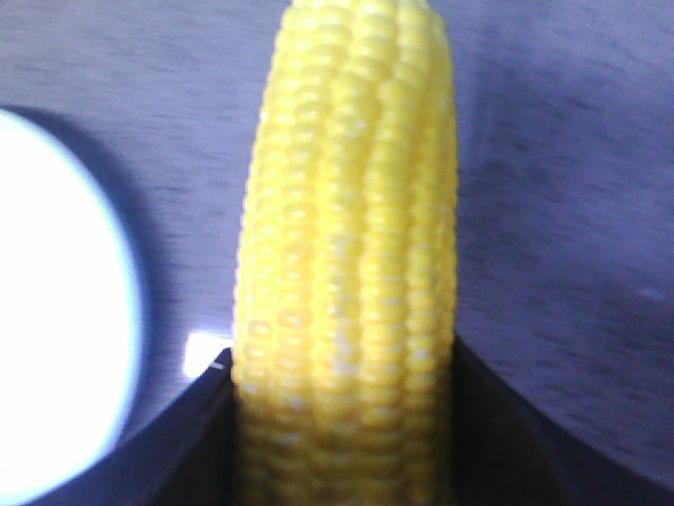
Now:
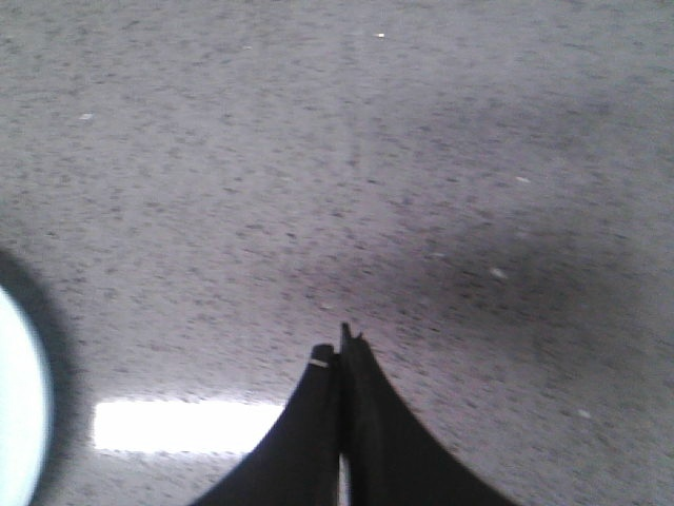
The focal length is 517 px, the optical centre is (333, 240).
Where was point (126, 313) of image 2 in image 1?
hidden
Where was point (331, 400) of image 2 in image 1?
on the gripper
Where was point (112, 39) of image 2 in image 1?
out of view
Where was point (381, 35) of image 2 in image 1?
out of view
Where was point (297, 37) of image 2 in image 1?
out of view
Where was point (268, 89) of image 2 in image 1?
out of view
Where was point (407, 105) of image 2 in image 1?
out of view
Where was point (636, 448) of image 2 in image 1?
out of view
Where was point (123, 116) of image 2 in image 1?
out of view
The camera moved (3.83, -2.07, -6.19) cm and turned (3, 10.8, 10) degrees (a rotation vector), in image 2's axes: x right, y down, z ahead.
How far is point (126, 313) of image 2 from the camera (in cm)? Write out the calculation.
Same point in image 1: hidden, so can't triangulate
Estimated depth ≈ 26.9 cm
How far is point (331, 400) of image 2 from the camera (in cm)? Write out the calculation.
Same point in image 1: it moves with the camera, so can't triangulate
Estimated depth ≈ 8.9 cm
